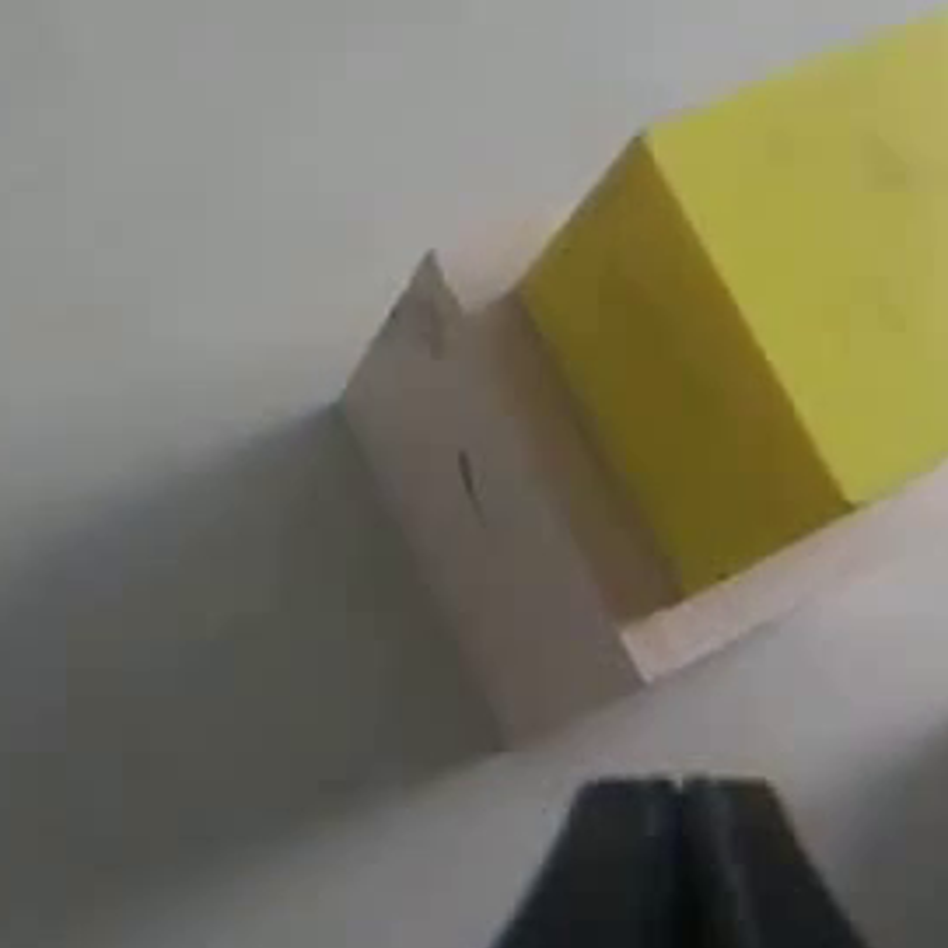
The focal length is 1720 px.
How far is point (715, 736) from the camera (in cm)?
36.2
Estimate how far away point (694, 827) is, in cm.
10.6
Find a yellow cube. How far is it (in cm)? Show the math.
Pixel: (834, 267)
Endpoints: (719, 103), (917, 474)
Size in pixels = √((917 − 719)² + (474 − 103)²) = 421 px
Physical size ≈ 5.9 cm
Depth = focal length × physical size ÷ size in pixels = 1720 × 5.9 ÷ 421 = 24.1 cm
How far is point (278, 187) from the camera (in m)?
0.362
